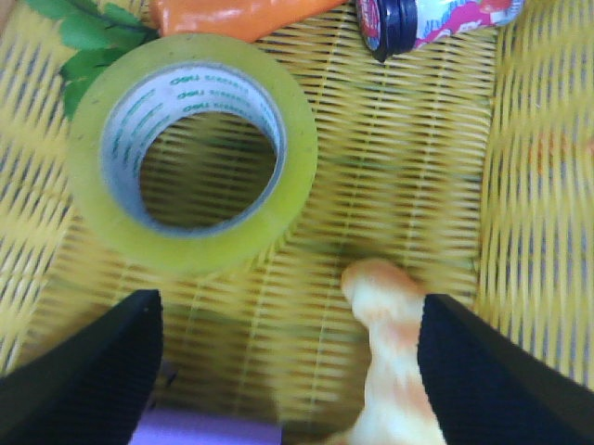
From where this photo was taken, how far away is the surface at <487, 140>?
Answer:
about 26.1 cm
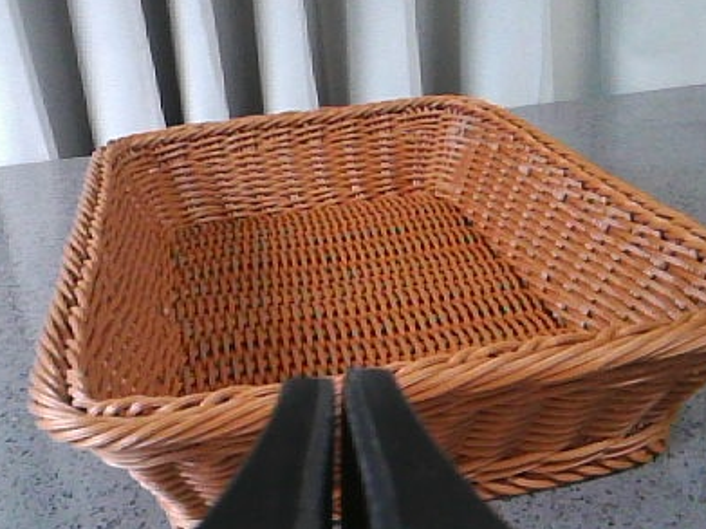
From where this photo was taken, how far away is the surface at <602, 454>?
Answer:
about 30.4 cm
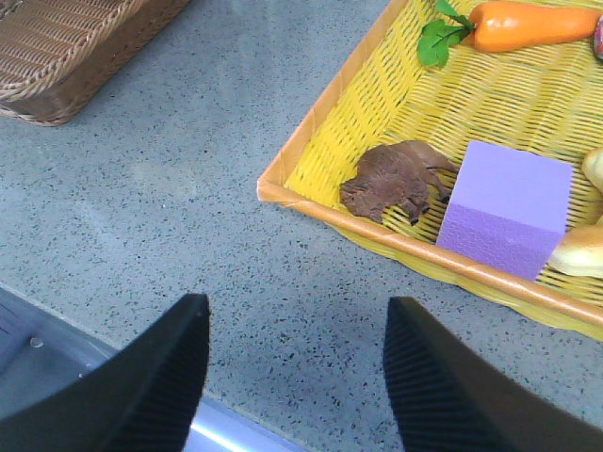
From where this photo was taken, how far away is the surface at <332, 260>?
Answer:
about 33.1 cm
